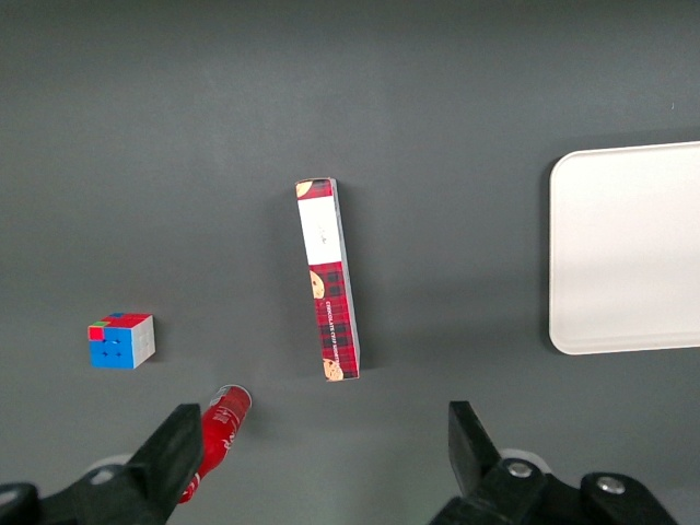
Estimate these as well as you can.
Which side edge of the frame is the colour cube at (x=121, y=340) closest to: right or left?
left

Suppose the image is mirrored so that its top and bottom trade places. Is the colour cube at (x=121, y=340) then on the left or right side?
left

